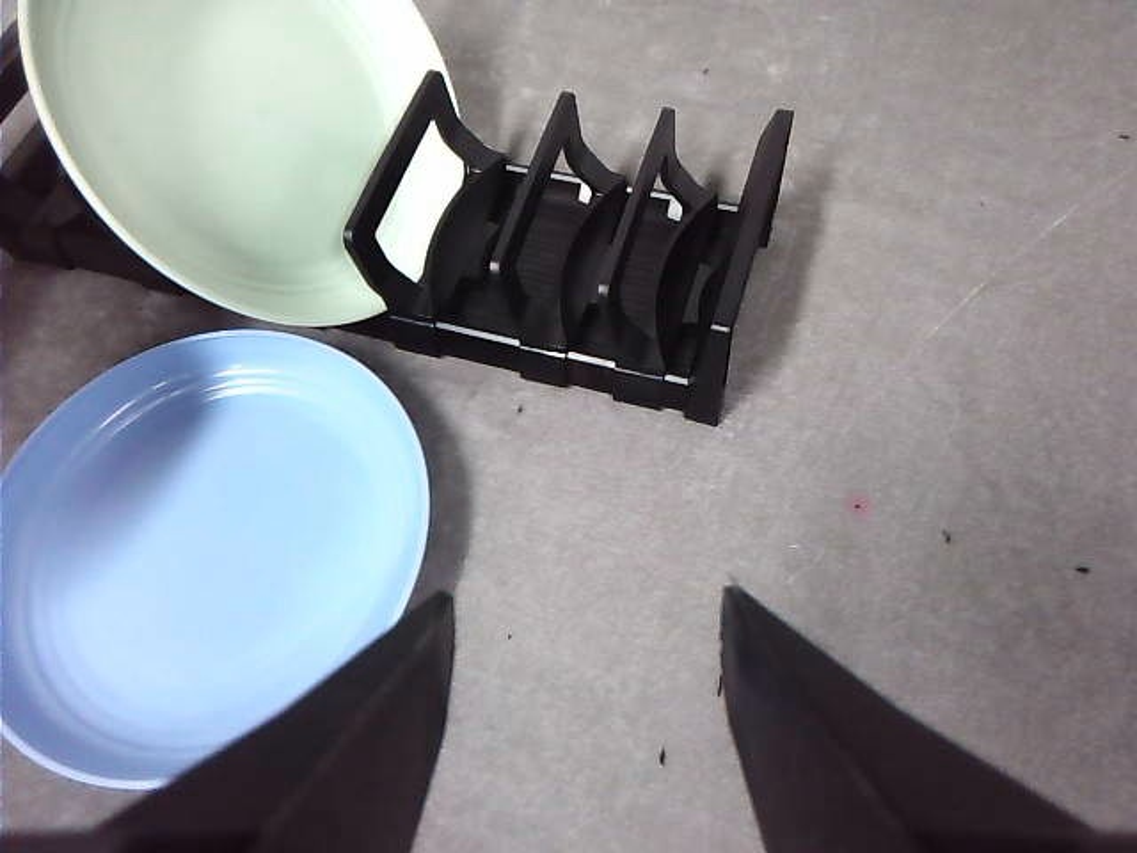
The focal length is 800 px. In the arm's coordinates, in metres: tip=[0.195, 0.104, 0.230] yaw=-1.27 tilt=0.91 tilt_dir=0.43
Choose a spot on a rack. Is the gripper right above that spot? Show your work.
Rack: pixel (578, 276)
Spot straight below the gripper: (664, 780)
Offset right in the image ≈ -0.032 m
Offset up in the image ≈ 0.222 m
Image right, in the arm's axes = (cos(yaw), sin(yaw)) = (cos(-1.27), sin(-1.27)) = (0.296, -0.955)
Image up, in the arm's axes = (-sin(yaw), cos(yaw)) = (0.955, 0.296)
Move = offset right × image right + offset up × image up = -0.032 × (0.296, -0.955) + 0.222 × (0.955, 0.296) = (0.203, 0.096) m
New position = tip + move = (0.195, 0.104) + (0.203, 0.096) = (0.398, 0.200) m
Distance to move = √(0.203² + 0.096²) = 0.225 m
Lined up (within 0.02 m)? 0.225 ≥ 0.02, so no
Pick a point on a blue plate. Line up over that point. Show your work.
Blue plate: pixel (215, 510)
Spot straight below the gripper: (664, 780)
Offset right in the image ≈ -0.197 m
Offset up in the image ≈ 0.111 m
Image right, in the arm's axes = (cos(yaw), sin(yaw)) = (cos(-1.27), sin(-1.27)) = (0.296, -0.955)
Image up, in the arm's axes = (-sin(yaw), cos(yaw)) = (0.955, 0.296)
Move = offset right × image right + offset up × image up = -0.197 × (0.296, -0.955) + 0.111 × (0.955, 0.296) = (0.048, 0.221) m
New position = tip + move = (0.195, 0.104) + (0.048, 0.221) = (0.243, 0.325) m
Distance to move = √(0.048² + 0.221²) = 0.226 m
Lined up before the move (within 0.02 m)? 0.226 ≥ 0.02, so no
